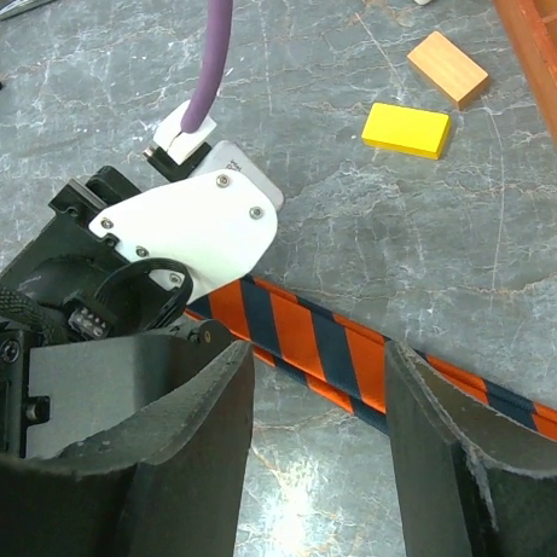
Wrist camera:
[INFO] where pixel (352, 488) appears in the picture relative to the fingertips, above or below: below
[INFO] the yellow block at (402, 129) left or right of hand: right
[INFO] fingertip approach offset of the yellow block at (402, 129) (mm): 201
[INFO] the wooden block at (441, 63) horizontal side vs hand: right
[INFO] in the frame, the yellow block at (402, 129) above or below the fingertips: above
